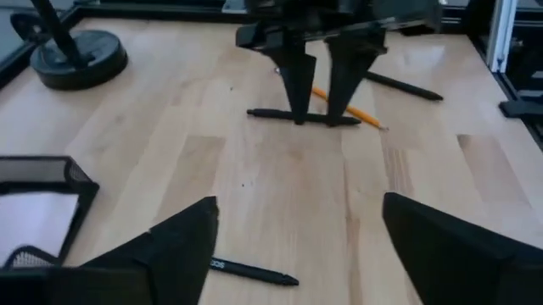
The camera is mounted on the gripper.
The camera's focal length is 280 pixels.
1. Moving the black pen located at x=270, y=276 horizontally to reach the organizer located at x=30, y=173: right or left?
left
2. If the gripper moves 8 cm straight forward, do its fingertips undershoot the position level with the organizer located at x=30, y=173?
Yes.
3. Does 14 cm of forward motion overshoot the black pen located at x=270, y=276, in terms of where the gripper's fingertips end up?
Yes.
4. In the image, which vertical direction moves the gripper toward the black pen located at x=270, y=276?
down
